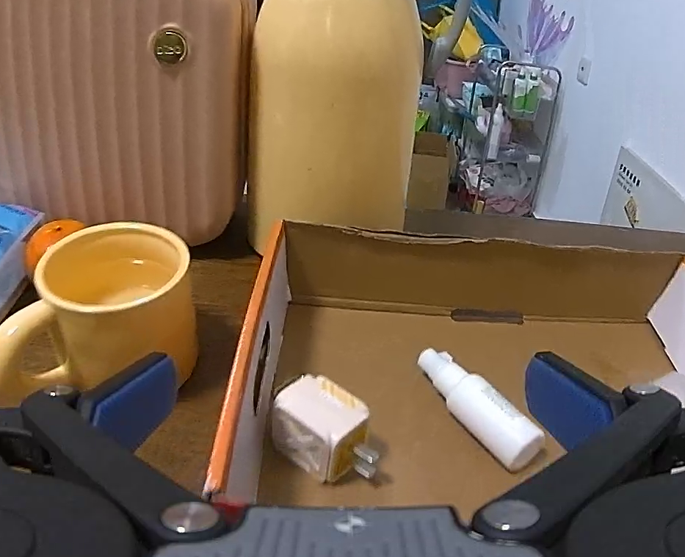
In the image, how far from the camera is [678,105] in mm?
1123

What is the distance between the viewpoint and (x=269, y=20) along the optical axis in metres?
0.370

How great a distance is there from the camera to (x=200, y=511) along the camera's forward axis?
6.5 centimetres

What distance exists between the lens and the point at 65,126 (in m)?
0.379

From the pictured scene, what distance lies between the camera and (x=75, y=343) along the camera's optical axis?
0.919ft

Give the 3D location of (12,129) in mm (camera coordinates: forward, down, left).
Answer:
(378, -114, 270)

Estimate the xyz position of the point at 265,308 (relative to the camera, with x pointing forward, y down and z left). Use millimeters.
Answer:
(313, 18, 44)

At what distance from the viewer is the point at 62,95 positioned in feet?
1.201

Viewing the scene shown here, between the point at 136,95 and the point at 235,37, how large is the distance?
0.086 meters

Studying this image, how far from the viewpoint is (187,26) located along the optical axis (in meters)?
0.344

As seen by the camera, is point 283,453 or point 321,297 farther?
point 321,297

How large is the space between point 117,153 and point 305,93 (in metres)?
0.154

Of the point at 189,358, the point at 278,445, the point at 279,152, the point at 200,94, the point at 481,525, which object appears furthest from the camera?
the point at 279,152

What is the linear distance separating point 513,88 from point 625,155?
573 mm

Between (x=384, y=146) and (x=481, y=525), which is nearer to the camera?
(x=481, y=525)

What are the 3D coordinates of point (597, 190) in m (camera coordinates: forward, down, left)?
(1.577, -0.262, -0.799)

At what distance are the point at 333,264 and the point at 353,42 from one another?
0.161 meters

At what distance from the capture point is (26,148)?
1.272ft

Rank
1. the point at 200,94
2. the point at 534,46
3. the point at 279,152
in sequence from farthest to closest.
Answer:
the point at 534,46 → the point at 279,152 → the point at 200,94

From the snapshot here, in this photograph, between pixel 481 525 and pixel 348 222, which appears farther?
pixel 348 222

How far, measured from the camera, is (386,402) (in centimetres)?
33.8

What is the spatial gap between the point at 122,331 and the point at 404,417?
172mm

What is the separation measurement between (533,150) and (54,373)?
6.538 feet
